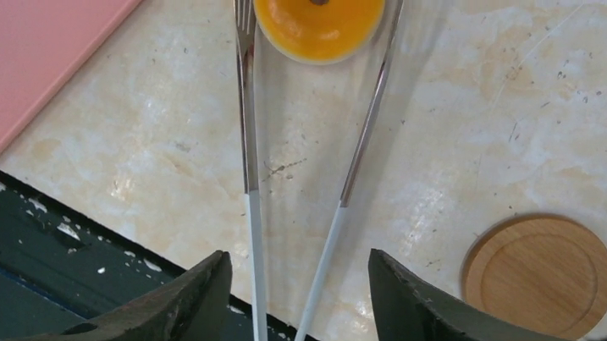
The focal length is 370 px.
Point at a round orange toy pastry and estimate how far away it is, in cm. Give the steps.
Location: (317, 30)
Edge pixels: (263, 32), (373, 32)
Span in the image = 373 - 263 = 110 px
Actual span ≈ 5.8 cm
Distance from the camera = focal length * actual span / span in the image = 370 * 5.8 / 110 = 19.5 cm
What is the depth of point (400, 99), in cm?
22.2
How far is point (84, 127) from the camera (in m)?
0.246
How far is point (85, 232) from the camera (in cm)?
26.0
